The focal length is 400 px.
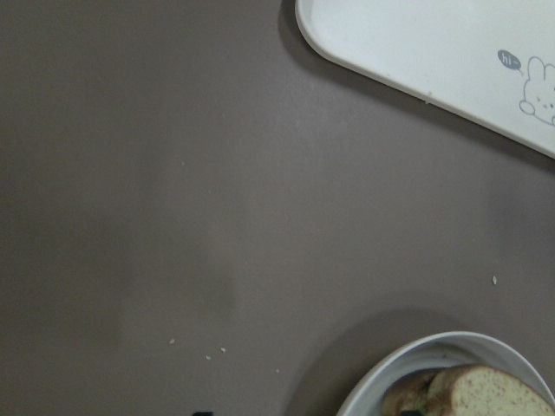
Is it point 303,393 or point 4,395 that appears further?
point 303,393

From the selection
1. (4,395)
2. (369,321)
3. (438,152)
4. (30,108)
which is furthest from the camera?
(438,152)

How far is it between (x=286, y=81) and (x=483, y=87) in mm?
178

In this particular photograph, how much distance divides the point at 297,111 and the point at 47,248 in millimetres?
167

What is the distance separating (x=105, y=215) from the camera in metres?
0.213

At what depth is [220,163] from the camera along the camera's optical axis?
241 millimetres

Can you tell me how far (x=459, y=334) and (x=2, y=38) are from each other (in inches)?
12.21

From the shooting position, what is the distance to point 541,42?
14.67 inches

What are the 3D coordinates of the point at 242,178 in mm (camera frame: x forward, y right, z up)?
(245, -22, 20)

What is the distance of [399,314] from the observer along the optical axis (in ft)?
0.888

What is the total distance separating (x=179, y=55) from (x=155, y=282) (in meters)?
0.134

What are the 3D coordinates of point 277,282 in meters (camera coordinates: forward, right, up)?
(0.243, 0.000, -0.043)

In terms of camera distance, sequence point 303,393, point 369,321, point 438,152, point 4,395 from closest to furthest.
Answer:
point 4,395 → point 303,393 → point 369,321 → point 438,152

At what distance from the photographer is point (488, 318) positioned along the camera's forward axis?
300 millimetres

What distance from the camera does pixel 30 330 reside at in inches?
7.59

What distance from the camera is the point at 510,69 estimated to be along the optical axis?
1.148ft

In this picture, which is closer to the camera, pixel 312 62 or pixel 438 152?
pixel 312 62

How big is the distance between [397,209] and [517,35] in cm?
21.9

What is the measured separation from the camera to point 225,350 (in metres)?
0.225

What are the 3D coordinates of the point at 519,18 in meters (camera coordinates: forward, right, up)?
(0.366, 0.221, 0.175)

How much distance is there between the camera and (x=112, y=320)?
20.7 centimetres

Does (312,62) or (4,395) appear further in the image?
(312,62)

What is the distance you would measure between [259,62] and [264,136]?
49mm
